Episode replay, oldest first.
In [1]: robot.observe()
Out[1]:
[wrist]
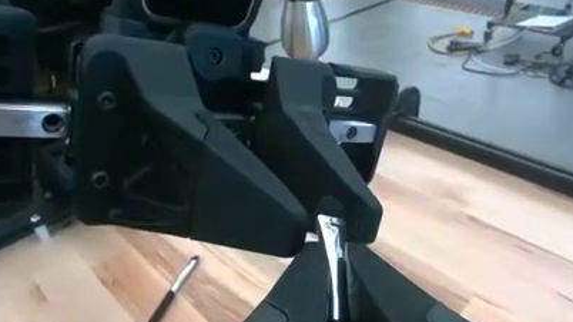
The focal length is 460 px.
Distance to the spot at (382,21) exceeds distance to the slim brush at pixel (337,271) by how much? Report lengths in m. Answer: Taking the slim brush at pixel (337,271) as the reference, the spot at (382,21) is farther away by 3.745 metres.
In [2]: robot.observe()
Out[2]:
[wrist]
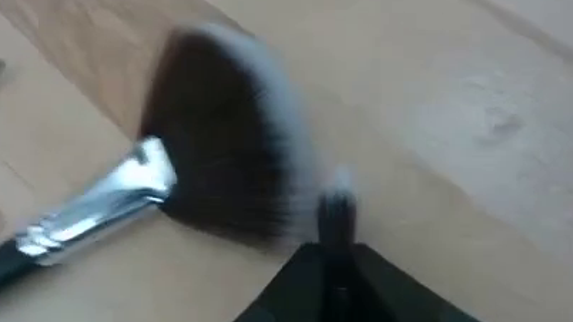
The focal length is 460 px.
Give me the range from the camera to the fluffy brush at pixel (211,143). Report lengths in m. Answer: The distance between the lens and the fluffy brush at pixel (211,143) is 0.111 metres.
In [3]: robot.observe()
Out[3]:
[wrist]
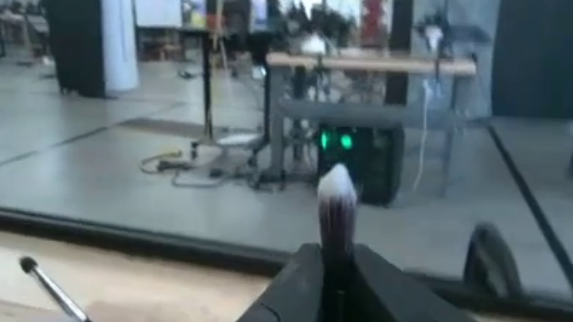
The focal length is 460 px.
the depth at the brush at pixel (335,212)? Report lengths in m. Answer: The brush at pixel (335,212) is at a depth of 0.098 metres.
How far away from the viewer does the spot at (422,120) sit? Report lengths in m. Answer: The camera sees the spot at (422,120) at a depth of 2.805 metres.
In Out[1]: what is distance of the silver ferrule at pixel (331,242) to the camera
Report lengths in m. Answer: The depth of the silver ferrule at pixel (331,242) is 0.103 metres.
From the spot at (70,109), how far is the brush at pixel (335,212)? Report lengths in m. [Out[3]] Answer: As the crow flies, the spot at (70,109) to the brush at pixel (335,212) is 5.454 metres.
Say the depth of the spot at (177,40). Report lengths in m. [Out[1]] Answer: Relative to the camera, the spot at (177,40) sits at a depth of 0.164 metres.
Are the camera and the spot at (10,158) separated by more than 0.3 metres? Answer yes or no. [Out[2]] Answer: No.
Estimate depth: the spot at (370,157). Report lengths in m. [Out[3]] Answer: The spot at (370,157) lies at roughly 2.771 metres from the camera.
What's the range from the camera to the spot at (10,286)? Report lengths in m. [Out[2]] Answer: Measured from the camera, the spot at (10,286) is 0.114 metres away.
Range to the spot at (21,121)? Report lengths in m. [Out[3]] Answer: The spot at (21,121) sits 4.387 metres from the camera.
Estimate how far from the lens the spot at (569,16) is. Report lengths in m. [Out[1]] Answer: Relative to the camera, the spot at (569,16) sits at a depth of 3.156 metres.
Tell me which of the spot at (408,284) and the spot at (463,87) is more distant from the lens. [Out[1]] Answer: Comparing how far the spot at (408,284) and the spot at (463,87) are from the camera, the farther is the spot at (463,87).
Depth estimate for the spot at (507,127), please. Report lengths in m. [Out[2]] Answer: The distance from the camera to the spot at (507,127) is 0.096 metres.
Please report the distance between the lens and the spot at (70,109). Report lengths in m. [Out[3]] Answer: The distance from the camera to the spot at (70,109) comes out to 4.998 metres.
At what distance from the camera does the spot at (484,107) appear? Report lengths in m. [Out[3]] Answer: Along the camera's viewing axis, the spot at (484,107) is 4.444 metres out.
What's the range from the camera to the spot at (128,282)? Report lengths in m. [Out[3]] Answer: The distance from the camera to the spot at (128,282) comes out to 0.381 metres.
